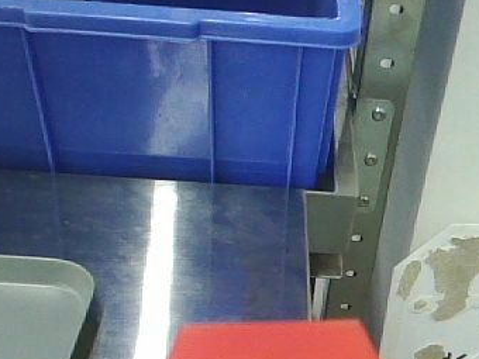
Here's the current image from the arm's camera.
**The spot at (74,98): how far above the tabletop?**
6.2 cm.

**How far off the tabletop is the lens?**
28.0 cm.

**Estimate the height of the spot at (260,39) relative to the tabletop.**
12.6 cm.

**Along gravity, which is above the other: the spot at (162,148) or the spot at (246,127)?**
The spot at (246,127).

